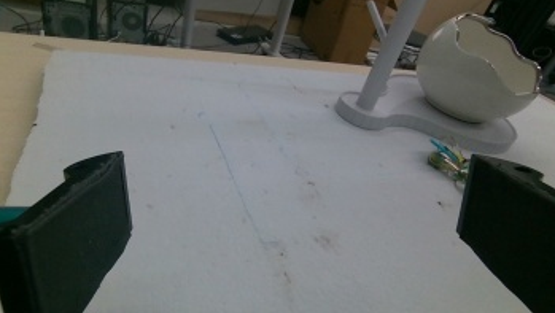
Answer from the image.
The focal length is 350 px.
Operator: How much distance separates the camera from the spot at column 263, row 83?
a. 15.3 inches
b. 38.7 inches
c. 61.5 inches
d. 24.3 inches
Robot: a
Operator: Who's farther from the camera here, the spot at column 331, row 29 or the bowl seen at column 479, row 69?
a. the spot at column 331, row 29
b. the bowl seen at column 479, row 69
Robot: a
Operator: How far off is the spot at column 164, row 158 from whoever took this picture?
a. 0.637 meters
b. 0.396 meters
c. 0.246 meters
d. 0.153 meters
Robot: c
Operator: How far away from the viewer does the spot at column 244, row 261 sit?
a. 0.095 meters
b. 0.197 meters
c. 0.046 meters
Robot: b
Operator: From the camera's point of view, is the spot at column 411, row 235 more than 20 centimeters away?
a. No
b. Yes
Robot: b
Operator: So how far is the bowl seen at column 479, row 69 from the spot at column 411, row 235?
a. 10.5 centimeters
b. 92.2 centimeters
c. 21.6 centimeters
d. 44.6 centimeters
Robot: c
